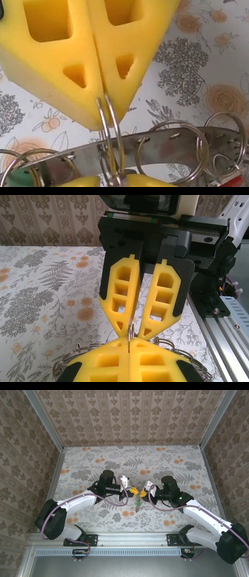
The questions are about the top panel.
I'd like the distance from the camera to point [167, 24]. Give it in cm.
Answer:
~8.0 cm
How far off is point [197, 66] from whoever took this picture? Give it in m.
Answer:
~0.333 m
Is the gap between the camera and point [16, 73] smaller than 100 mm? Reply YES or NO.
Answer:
YES
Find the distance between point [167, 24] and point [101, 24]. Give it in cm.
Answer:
~1.7 cm
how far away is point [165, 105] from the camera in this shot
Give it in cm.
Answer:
~30.8 cm
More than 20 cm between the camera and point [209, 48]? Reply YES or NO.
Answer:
YES
